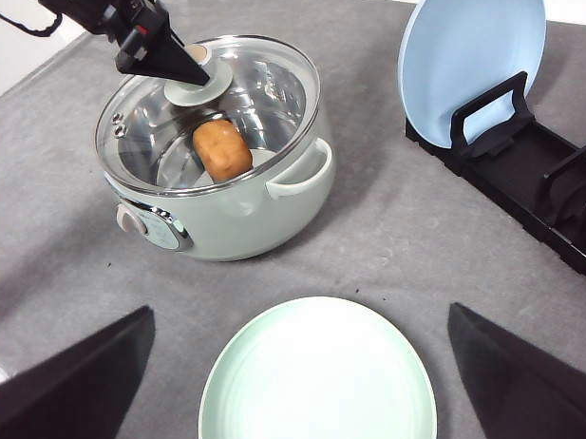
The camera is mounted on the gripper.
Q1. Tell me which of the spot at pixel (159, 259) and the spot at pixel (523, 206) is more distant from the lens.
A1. The spot at pixel (159, 259).

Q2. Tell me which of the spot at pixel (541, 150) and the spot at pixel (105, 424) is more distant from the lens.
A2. The spot at pixel (541, 150).

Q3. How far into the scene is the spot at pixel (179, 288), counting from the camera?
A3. 0.490m.

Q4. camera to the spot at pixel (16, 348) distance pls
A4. 0.486m.

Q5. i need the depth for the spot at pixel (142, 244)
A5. 0.537m.

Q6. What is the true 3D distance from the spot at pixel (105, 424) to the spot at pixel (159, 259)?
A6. 0.447m.

